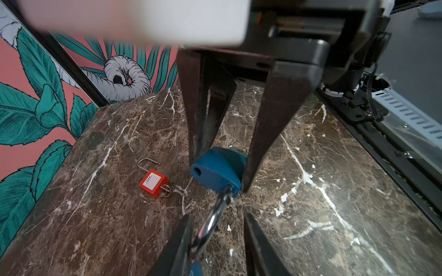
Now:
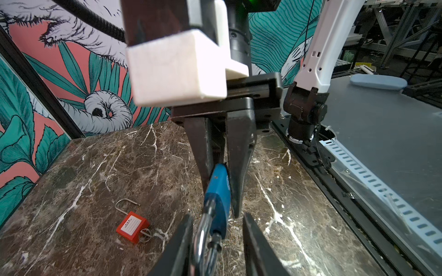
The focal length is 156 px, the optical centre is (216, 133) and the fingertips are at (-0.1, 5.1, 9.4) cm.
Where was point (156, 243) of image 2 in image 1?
[176, 198]
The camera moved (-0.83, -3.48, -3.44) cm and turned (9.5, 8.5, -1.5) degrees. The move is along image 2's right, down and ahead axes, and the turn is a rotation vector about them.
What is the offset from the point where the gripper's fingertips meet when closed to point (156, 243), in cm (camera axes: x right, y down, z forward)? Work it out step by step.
Same point in image 1: (176, 198)
Lens distortion: small
Corrected for the turn = (176, 198) rotated by (-9.5, -8.5, 1.5) degrees = (143, 234)
Disparity in x = 143 - 156 = -13 px
Pixels from centre = 143 - 216 = -73 px
Depth = (focal length × move right - pixels from centre × move ahead) / disparity = (156 × (-0.83) - (-73) × (-3.44)) / (-13) = (-129.48 - 251.12) / (-13) = -380.6 / (-13) = 29.3 cm
Right of the camera ≈ -11.3 cm
Down from the camera ≈ 19.6 cm
From the fingertips = (right, down, depth) - fingertips = (-11.3, 19.6, 29.3) - (-0.1, 5.1, 9.4) = (-11.2, 14.5, 19.9) cm
Between the fingers? no
